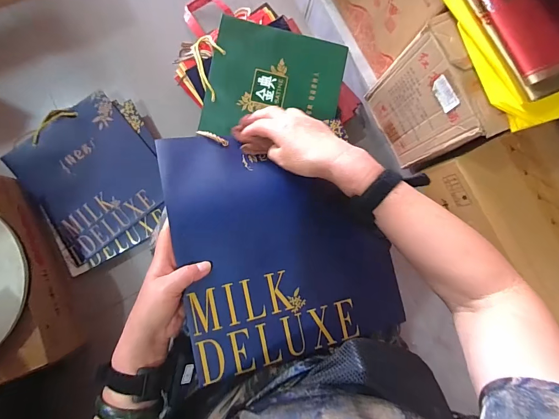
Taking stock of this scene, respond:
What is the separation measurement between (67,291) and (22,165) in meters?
0.320

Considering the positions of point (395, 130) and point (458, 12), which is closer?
point (458, 12)

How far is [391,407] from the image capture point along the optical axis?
0.948ft

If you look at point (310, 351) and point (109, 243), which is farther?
point (109, 243)

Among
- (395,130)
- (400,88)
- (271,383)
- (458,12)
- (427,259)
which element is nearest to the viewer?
(427,259)

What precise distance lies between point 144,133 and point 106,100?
11.6cm

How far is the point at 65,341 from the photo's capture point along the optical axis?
2.386 ft

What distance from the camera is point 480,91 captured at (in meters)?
0.551

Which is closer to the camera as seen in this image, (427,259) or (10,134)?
(427,259)

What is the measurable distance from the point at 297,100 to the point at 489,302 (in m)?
0.640

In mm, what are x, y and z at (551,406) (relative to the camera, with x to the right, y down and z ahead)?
(188, 136, 231)

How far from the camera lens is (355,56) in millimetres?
837

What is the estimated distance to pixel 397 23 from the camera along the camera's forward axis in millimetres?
690

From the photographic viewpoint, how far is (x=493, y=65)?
526mm

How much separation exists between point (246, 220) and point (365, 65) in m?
0.613

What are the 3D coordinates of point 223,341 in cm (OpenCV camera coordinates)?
(-6.8, 16.0, 39.2)

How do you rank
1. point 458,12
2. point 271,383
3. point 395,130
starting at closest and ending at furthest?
1. point 271,383
2. point 458,12
3. point 395,130

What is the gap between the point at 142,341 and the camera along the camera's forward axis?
35.9 centimetres

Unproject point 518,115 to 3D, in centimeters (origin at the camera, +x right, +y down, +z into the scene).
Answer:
(38.5, -15.2, 53.9)

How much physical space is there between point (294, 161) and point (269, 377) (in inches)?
10.60

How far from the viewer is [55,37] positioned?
829 millimetres

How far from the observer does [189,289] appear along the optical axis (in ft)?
1.274

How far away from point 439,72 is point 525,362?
480 mm
